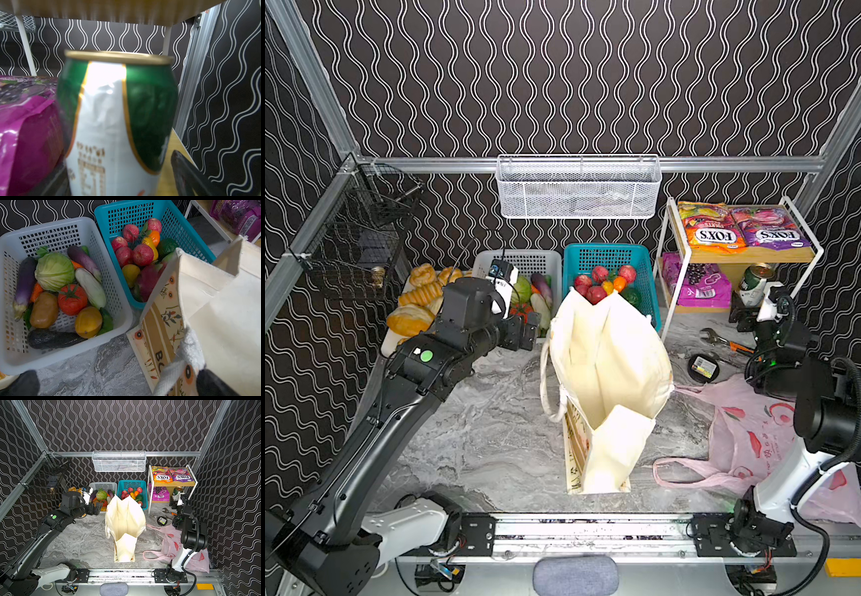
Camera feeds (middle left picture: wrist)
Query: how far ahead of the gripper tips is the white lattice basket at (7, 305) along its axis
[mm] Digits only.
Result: 252
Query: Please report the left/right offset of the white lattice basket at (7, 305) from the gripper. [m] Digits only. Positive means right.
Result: -0.240
